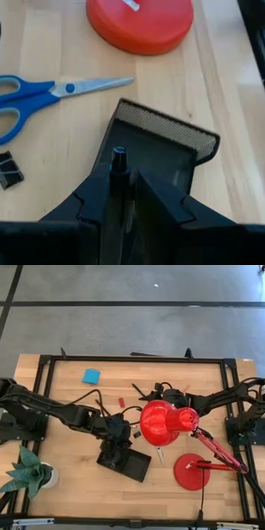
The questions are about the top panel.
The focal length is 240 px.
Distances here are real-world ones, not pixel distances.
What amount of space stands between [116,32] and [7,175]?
211mm

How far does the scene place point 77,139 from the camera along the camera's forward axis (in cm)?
25.2

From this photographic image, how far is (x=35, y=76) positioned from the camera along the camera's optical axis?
265 millimetres

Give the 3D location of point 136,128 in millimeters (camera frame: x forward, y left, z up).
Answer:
(270, -3, 4)

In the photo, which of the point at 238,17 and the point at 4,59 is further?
the point at 238,17

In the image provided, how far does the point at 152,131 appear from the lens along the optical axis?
26.7cm

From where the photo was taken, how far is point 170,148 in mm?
279

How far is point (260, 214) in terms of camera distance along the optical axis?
0.938 ft

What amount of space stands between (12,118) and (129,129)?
0.417ft

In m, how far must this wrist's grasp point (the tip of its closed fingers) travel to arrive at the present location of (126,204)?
0.015

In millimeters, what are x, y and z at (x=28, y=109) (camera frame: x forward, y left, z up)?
(238, 110, 24)

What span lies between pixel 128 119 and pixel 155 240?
0.619 ft

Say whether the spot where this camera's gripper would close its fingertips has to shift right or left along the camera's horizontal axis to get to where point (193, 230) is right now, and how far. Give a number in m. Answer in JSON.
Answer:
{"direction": "right", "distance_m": 0.020}

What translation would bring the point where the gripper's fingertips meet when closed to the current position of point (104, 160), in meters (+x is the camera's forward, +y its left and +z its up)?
(0.141, 0.025, -0.010)

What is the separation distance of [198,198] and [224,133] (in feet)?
0.306

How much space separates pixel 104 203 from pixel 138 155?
0.197m

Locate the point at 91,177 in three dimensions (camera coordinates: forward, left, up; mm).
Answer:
(89, 16, -17)

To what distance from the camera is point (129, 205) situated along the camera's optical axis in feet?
0.327

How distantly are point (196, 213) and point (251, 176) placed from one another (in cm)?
26.6

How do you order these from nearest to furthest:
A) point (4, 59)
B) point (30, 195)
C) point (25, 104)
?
point (30, 195) → point (25, 104) → point (4, 59)

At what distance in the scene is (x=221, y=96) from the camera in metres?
0.335

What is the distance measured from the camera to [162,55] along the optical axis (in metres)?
0.332

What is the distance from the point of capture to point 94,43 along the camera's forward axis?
1.005 feet

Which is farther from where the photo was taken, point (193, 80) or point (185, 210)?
point (193, 80)

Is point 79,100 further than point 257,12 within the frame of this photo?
No

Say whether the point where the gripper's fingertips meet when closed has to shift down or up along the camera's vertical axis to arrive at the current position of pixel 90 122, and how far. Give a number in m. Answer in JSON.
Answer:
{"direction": "up", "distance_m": 0.031}

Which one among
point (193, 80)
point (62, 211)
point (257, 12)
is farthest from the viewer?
point (257, 12)
